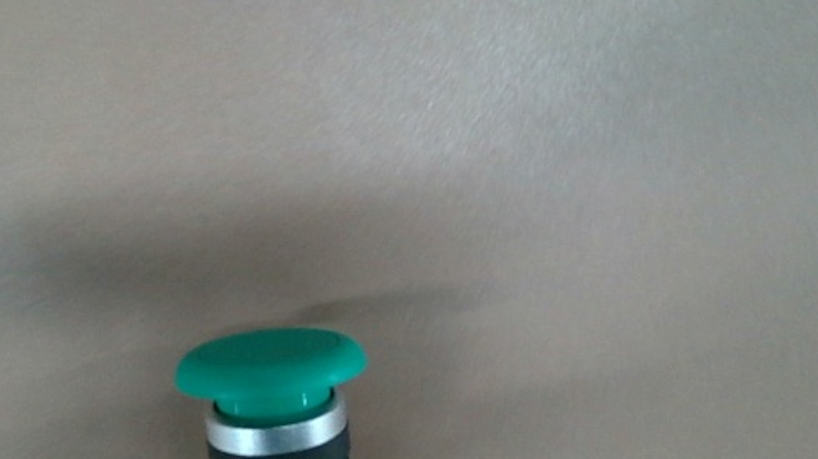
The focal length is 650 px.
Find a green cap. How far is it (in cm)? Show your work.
Pixel: (269, 377)
Edges: (176, 376), (354, 376)
Span in pixels = 354 - 176 = 178 px
Actual span ~ 3.4 cm
Depth = focal length * actual span / span in pixels = 650 * 3.4 / 178 = 12.4 cm
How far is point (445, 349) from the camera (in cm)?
16.8
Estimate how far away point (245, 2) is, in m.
0.152
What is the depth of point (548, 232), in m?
0.162
